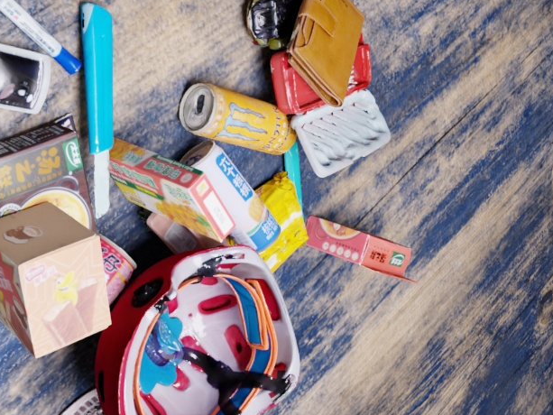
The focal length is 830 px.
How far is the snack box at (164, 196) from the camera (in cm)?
82.4
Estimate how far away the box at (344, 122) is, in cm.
101.3
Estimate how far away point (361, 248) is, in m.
1.099
